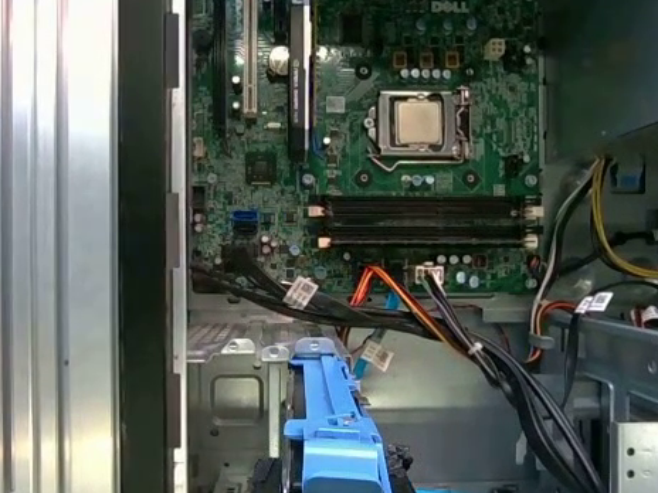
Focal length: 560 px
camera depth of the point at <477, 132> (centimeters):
40
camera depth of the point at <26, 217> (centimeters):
39
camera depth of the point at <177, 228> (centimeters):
23
